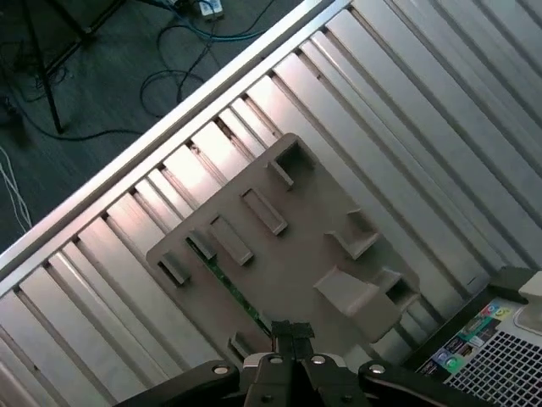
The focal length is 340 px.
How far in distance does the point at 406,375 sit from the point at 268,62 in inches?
13.50

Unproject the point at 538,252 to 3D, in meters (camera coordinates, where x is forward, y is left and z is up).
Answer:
(0.368, -0.298, -0.048)

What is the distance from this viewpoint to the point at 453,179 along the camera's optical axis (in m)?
0.371

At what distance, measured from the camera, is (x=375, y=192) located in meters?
0.368

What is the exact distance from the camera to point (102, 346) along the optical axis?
35.0 centimetres

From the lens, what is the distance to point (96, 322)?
0.353 meters

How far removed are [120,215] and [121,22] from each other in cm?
116.2

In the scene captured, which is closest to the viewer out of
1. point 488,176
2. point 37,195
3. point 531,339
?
point 531,339

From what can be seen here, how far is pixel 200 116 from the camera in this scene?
366 mm

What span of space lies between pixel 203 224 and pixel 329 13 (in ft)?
0.900

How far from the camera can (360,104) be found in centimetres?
37.2

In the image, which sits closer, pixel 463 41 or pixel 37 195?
pixel 463 41

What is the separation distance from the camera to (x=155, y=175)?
0.362 m

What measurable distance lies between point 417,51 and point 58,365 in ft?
1.701

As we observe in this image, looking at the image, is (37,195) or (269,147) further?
(37,195)

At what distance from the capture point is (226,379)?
4.18 inches

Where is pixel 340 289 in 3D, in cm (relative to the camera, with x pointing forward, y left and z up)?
(27.8, -5.9, -6.7)

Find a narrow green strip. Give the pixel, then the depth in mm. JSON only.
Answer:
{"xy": [227, 281], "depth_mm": 341}
